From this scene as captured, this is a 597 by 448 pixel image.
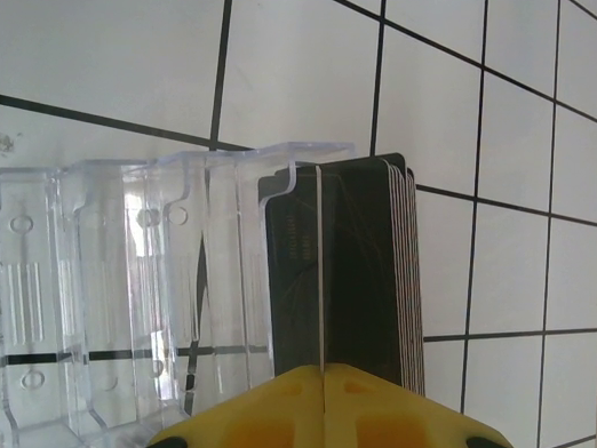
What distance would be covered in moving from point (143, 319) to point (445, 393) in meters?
0.21

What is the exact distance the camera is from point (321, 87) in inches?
9.97

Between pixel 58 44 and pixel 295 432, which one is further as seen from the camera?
pixel 58 44

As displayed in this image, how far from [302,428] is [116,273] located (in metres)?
0.15

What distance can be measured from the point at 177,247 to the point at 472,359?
0.23m

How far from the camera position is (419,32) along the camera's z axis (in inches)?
11.58

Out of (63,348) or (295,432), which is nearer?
(295,432)

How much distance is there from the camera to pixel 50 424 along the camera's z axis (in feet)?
0.60

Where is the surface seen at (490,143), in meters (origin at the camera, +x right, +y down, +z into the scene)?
(0.143, -0.060, 0.332)

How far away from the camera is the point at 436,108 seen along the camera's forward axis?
0.30m

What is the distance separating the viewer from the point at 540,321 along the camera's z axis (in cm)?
36.5

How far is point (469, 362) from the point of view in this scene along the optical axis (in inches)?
12.50

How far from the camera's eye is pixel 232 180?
8.84 inches

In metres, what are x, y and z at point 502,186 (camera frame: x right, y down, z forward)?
(0.157, -0.029, 0.340)

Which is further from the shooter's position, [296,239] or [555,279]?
[555,279]

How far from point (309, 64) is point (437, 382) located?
219mm

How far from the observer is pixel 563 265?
385 millimetres
